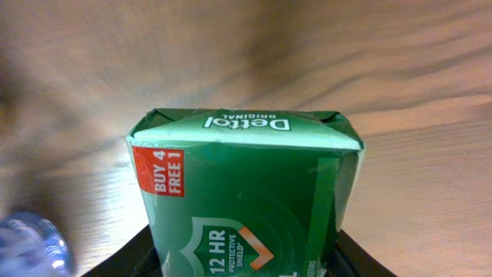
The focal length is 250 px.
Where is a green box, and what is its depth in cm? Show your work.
Location: (247, 172)
Endpoints: (141, 192), (350, 192)
Size in the image = 350 - 141 = 209 px
True size ~ 4.8 cm
Depth = focal length * true size / size in the image = 250 * 4.8 / 209 = 5.7 cm
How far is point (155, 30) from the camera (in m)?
0.148
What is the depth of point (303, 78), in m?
0.160
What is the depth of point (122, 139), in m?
0.173
